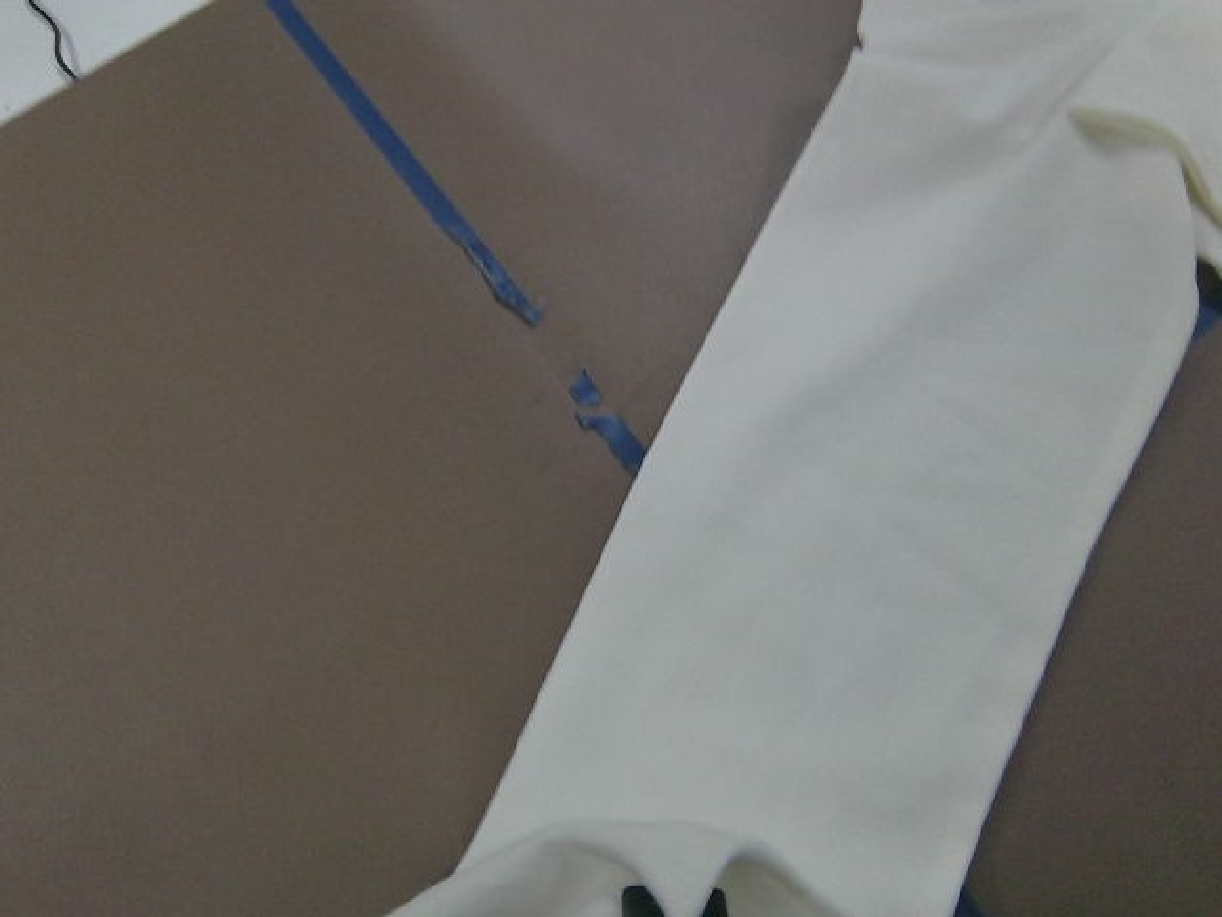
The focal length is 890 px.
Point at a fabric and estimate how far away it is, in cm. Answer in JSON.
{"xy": [795, 677], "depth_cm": 27.1}
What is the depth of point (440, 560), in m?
0.303
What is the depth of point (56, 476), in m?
0.337
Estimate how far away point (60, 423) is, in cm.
34.6
